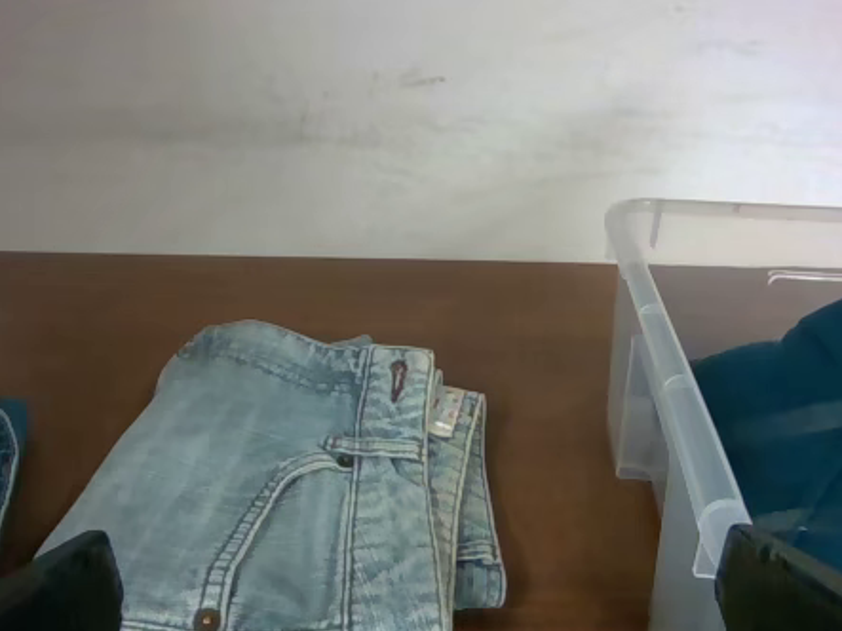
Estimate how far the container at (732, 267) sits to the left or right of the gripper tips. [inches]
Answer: 7.1 inches right, more or less.
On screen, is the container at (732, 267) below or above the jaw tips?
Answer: The container at (732, 267) appears above the jaw tips in the frame.
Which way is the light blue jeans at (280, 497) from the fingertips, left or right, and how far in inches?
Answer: Should be 2.7 inches left.
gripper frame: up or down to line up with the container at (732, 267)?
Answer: It's down.
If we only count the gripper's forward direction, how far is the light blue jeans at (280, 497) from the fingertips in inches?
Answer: 6.4 inches along the approach axis.
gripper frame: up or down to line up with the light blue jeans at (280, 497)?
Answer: Shift down.
